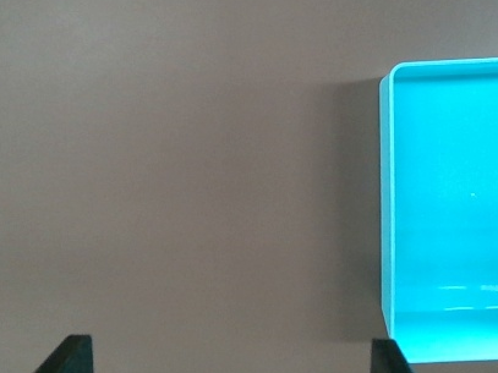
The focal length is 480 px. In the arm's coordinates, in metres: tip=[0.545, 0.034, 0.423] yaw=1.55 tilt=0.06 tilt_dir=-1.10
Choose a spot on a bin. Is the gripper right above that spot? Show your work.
Bin: pixel (387, 197)
Where the gripper would land: (273, 173)
Error right in the picture ~ 0.130 m
Error up in the picture ~ -0.023 m
Picture right, in the arm's axes = (cos(yaw), sin(yaw)) = (cos(1.55), sin(1.55)) = (0.021, 1.000)
Picture up, in the arm's axes = (-sin(yaw), cos(yaw)) = (-1.000, 0.021)
Move = error right * picture right + error up * picture up = 0.130 * (0.021, 1.000) + (-0.023) * (-1.000, 0.021) = (0.026, 0.130) m
New position = tip + move = (0.545, 0.034) + (0.026, 0.130) = (0.571, 0.164) m
Length of the move = sqrt(0.026**2 + 0.130**2) = 0.133 m
Lined up (within 0.02 m)? 0.133 >= 0.02, so no
